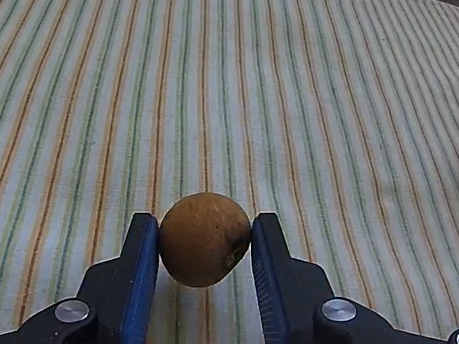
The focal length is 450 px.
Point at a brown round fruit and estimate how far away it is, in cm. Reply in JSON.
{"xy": [205, 239], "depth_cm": 11.1}
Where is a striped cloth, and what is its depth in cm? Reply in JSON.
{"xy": [40, 65], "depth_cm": 18.5}
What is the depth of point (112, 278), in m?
0.089
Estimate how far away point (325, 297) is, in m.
0.083
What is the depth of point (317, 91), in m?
0.210
